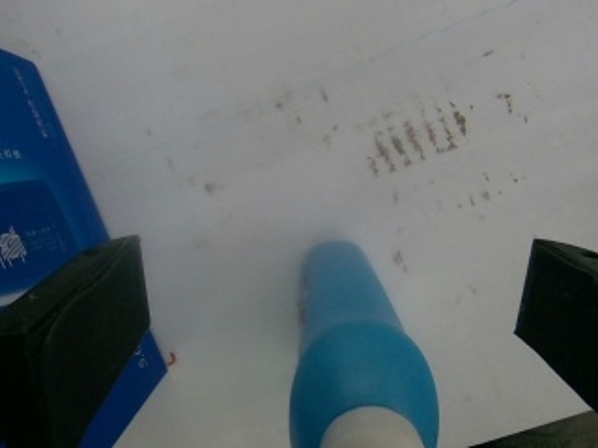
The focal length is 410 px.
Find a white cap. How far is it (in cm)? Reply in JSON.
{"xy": [370, 426], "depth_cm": 11.6}
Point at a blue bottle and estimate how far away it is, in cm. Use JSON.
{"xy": [363, 398], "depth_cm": 12.7}
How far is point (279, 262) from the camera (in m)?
0.298
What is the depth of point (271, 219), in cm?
29.3
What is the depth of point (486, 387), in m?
0.308
